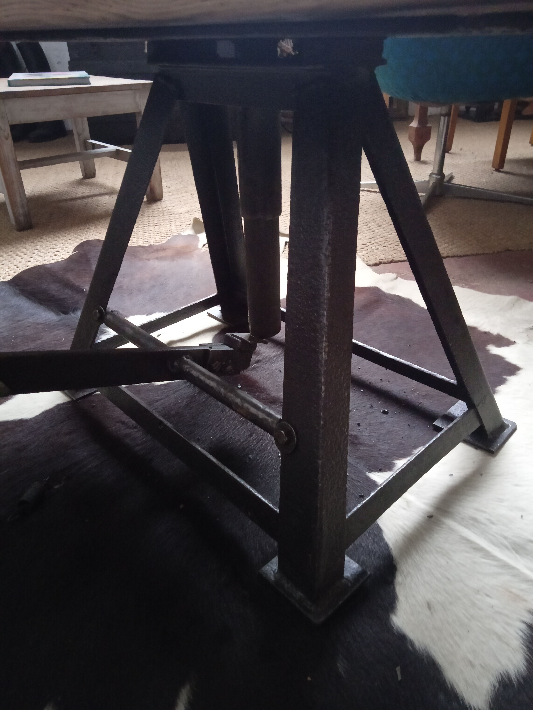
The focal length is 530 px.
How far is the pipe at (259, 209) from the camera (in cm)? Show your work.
Edges: (258, 108), (263, 337)
Actual size ≈ 32.3 cm
Size in pixels = √((263 - 258)² + (337 - 108)²) = 229 px
Distance from the camera = focal length · actual size / size in pixels = 530 · 32.3 / 229 = 74.8 cm
